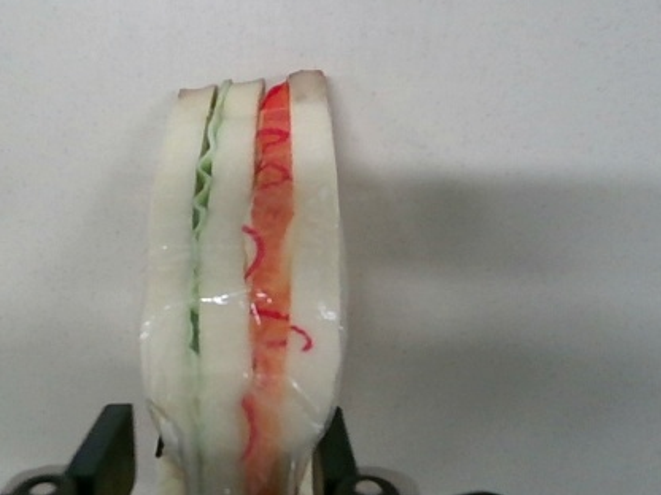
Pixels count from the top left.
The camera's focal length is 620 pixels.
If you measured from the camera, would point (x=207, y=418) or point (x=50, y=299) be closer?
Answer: point (x=207, y=418)
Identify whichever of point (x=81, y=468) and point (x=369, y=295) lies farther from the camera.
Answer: point (x=369, y=295)
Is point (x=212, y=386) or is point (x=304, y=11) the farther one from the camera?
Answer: point (x=304, y=11)
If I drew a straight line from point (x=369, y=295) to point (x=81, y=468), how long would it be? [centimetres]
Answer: around 11.3 cm
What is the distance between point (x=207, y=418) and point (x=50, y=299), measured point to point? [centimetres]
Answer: around 11.1 cm
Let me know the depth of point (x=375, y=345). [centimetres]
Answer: around 21.5 cm
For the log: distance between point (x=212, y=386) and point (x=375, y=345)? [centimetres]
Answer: around 9.3 cm
